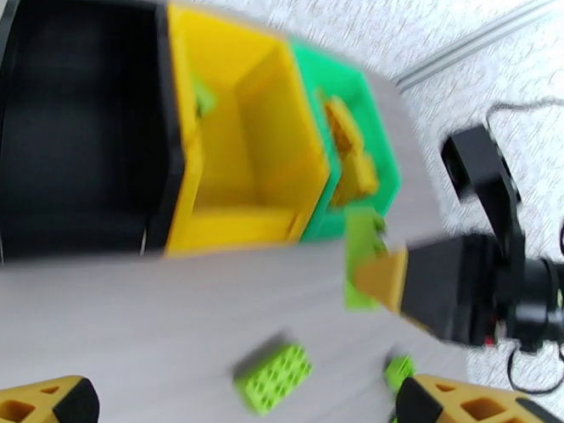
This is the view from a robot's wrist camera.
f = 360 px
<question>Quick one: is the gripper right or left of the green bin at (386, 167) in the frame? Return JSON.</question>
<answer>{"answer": "left"}</answer>
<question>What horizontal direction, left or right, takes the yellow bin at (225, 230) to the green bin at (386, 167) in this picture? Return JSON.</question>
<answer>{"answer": "right"}</answer>
